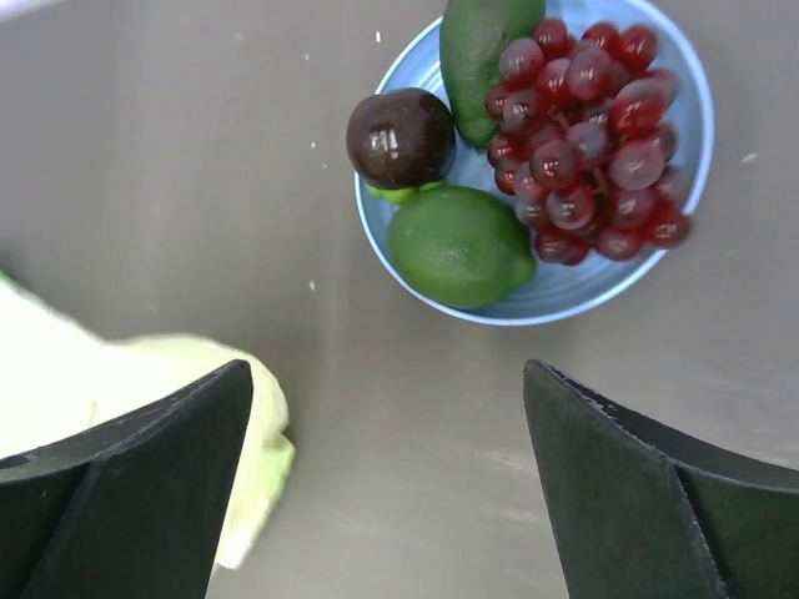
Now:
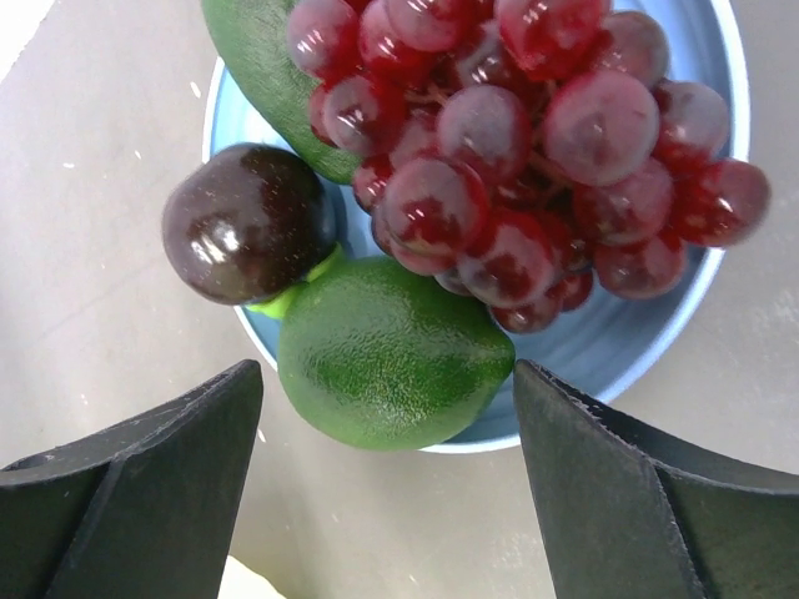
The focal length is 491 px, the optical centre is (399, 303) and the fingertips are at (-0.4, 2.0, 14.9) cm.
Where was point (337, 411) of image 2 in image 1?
[422, 261]
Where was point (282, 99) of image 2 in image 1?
[471, 78]
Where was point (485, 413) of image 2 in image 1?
[503, 299]
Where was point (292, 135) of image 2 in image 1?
[460, 100]
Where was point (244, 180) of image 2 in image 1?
[418, 111]
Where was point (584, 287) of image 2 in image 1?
[585, 254]
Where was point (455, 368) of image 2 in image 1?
[503, 263]
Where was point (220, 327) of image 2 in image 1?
[316, 199]
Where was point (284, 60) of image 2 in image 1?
[485, 59]
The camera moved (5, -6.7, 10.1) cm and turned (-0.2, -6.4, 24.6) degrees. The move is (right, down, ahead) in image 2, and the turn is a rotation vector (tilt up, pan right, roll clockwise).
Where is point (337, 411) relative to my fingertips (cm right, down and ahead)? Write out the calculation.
Same point in image 1: (422, 261)
Lens distortion: small
Corrected for the turn = (422, 261) rotated by (0.2, 6.4, -24.6) degrees = (456, 241)
Disparity in y = 241 - 411 = -170 px
Pixels from centre = 241 - 303 = -62 px
Depth = (focal length * move down - pixels from centre * move ahead) / disparity = (491 * (-6.7) - (-62) * 10.1) / (-170) = (-3289.7 - (-626.2)) / (-170) = -2663.5 / (-170) = 15.7 cm
Right of the camera = (x - centre x) * depth / focal length = (337 - 399) * 15.7 / 491 = -2.0 cm
Down from the camera = (y - centre y) * depth / focal length = (411 - 303) * 15.7 / 491 = 3.5 cm
Offset = (right, down, depth) - fingertips = (-2.0, 3.5, 15.7) - (-0.4, 2.0, 14.9) = (-1.6, 1.5, 0.8) cm
If I closed now, would that point be between the fingertips? maybe
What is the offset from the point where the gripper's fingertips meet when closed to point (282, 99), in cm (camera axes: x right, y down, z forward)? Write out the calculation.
Same point in image 1: (471, 78)
Lens distortion: small
Corrected for the turn = (471, 78) rotated by (0.2, 6.4, -24.6) degrees = (424, 52)
Disparity in x = 424 - 282 = 142 px
Pixels from centre = 424 - 399 = 25 px
Depth = (focal length * move right - pixels from centre * move ahead) / disparity = (491 * 5 - 25 * 10.1) / 142 = (2455 - 252.5) / 142 = 2202.5 / 142 = 15.5 cm
Right of the camera = (x - centre x) * depth / focal length = (282 - 399) * 15.5 / 491 = -3.7 cm
Down from the camera = (y - centre y) * depth / focal length = (99 - 303) * 15.5 / 491 = -6.4 cm
Offset = (right, down, depth) - fingertips = (-3.7, -6.4, 15.5) - (-0.4, 2.0, 14.9) = (-3.3, -8.4, 0.6) cm
If I closed now, would that point be between the fingertips? no
